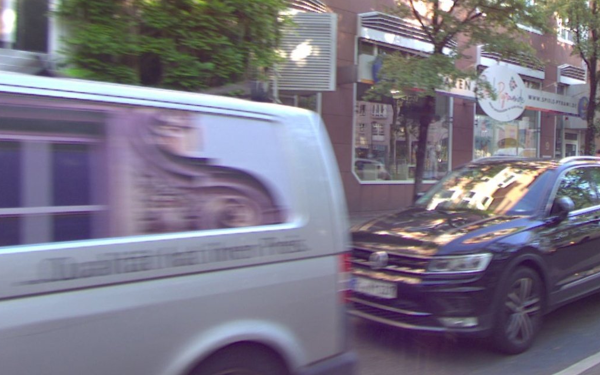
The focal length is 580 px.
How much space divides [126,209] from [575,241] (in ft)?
13.3

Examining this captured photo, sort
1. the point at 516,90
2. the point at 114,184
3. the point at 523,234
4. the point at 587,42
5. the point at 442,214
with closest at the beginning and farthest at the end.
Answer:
the point at 114,184 < the point at 523,234 < the point at 442,214 < the point at 587,42 < the point at 516,90

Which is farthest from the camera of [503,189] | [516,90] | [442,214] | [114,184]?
[516,90]

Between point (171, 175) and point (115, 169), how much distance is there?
24cm

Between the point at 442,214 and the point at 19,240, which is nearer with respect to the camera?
the point at 19,240

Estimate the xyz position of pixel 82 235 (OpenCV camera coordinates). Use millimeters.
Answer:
(-852, 184, 2507)

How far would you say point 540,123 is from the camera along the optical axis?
1988 centimetres

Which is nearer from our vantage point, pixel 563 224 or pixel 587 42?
pixel 563 224

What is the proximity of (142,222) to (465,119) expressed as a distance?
15881mm

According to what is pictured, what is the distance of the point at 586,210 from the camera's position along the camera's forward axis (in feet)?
17.7

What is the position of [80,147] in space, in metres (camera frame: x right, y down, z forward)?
(-0.87, -0.16, 2.54)

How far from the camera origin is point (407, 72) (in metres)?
11.4

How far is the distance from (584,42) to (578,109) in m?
4.58

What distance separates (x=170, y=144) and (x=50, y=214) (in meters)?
0.60

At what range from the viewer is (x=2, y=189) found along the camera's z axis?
238cm

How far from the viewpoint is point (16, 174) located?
2422 millimetres

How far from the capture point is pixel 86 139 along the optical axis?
8.48 ft

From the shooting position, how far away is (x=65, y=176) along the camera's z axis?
2.53 meters

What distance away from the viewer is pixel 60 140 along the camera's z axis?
252cm

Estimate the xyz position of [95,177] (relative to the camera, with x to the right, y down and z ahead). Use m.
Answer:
(-0.84, -0.04, 2.60)

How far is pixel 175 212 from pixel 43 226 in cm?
55

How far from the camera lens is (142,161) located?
2.73 meters

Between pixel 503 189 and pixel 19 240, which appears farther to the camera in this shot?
pixel 503 189
